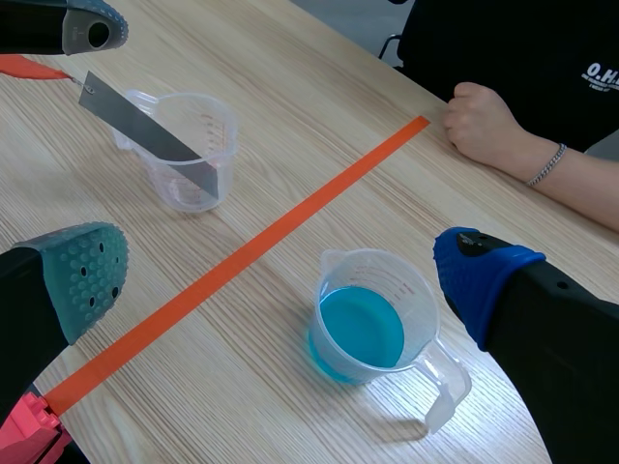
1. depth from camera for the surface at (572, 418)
Approximately 2.7 inches
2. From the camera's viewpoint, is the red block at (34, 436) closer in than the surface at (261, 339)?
Yes
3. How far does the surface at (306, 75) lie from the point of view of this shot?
Approximately 21.7 inches
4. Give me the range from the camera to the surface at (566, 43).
Approximately 18.9 inches
